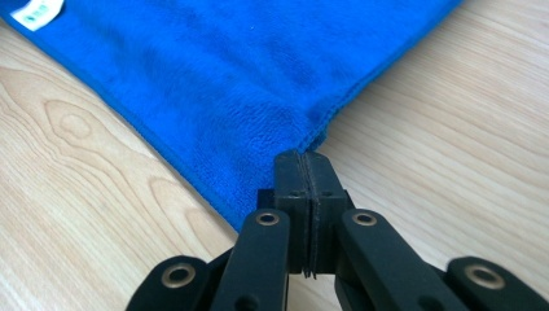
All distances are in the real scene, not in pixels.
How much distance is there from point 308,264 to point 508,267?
0.106 m

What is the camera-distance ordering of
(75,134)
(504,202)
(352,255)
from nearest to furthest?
(352,255) < (504,202) < (75,134)

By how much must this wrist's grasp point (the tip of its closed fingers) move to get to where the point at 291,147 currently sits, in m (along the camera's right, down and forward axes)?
(0.000, -0.010, 0.020)

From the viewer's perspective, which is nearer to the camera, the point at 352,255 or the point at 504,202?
the point at 352,255

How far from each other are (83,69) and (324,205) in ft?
0.635

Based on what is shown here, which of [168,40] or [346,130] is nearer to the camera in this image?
[346,130]

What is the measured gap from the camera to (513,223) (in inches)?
5.16

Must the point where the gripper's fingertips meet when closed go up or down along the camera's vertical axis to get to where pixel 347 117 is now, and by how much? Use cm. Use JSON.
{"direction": "up", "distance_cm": 2.8}

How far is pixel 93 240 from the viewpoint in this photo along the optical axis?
14.0 cm

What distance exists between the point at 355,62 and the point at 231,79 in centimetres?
7.4

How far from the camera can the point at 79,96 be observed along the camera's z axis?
0.181 metres

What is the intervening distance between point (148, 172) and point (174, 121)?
3.2 cm

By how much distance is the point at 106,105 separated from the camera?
17.7 centimetres

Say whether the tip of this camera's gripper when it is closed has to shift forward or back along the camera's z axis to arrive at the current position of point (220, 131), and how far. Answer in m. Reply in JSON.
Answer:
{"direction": "forward", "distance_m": 0.032}

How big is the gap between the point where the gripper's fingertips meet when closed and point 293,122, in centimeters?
3.4

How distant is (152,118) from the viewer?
165mm

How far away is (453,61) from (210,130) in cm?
15.5

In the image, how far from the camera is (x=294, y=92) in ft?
0.526

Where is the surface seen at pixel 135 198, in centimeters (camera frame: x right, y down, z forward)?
(-7.3, 2.3, 14.9)

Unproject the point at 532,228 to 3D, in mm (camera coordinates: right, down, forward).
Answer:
(120, 34, 129)

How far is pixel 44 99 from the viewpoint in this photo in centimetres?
18.2

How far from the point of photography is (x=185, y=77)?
0.167 m

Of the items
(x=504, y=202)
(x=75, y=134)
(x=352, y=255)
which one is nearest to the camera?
(x=352, y=255)

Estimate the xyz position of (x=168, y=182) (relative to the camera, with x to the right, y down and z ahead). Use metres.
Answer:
(-0.056, 0.014, 0.151)

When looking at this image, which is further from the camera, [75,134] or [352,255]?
[75,134]

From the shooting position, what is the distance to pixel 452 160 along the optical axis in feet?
0.481
